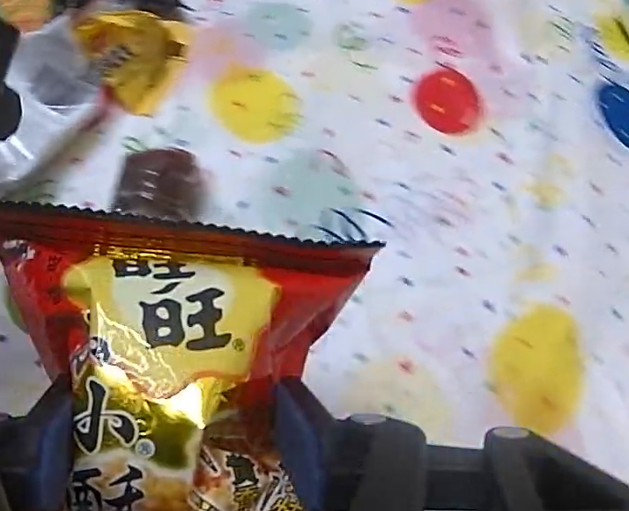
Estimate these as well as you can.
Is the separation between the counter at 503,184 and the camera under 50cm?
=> Yep.
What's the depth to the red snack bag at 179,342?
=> 12.7cm.
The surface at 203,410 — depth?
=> The depth is 12.3cm.
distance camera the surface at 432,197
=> 27.8cm, roughly.
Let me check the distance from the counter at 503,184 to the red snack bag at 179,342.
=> They're about 19.7cm apart.
